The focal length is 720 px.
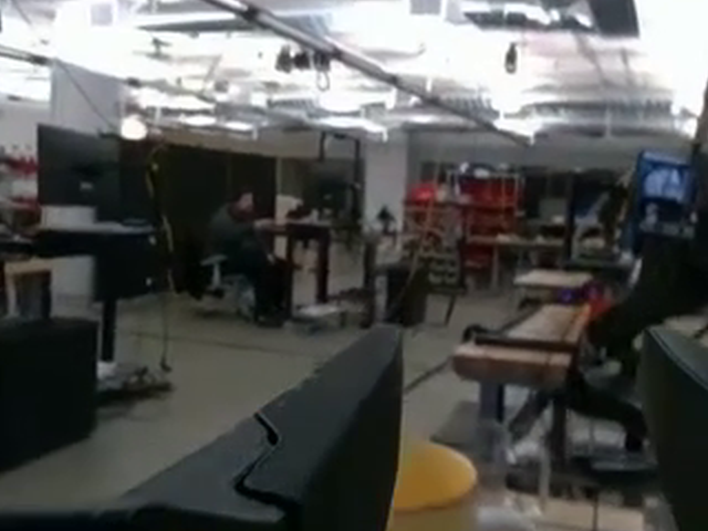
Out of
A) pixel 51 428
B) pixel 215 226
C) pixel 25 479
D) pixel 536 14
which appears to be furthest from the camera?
pixel 215 226

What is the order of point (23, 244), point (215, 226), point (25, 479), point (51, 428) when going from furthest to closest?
point (215, 226)
point (23, 244)
point (51, 428)
point (25, 479)

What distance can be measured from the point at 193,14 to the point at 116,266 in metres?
1.96

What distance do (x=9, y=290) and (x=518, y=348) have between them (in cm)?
293.0

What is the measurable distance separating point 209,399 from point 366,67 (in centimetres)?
257.2

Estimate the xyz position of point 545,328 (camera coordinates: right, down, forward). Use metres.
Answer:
(0.578, 0.190, 2.109)

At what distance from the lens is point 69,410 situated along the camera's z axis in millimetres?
3642

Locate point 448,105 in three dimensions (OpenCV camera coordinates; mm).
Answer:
(702, -1188, 5227)

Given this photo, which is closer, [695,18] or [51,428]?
[51,428]

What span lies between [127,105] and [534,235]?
9.982 ft

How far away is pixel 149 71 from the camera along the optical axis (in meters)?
5.37

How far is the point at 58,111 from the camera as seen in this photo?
5273 mm

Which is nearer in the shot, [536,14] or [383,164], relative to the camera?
[536,14]

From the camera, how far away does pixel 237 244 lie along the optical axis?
17.365 feet

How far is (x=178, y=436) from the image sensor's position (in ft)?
11.81

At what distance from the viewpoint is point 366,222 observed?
5.35 m

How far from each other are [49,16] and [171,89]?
94.6 centimetres

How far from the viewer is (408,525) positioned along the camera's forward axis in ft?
0.89

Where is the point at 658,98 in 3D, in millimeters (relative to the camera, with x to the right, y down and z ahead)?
(2176, -1199, 4829)

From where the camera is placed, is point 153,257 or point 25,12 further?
point 25,12

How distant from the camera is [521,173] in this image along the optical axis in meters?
5.14

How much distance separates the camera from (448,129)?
17.297 ft

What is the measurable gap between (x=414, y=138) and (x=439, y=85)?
0.43m
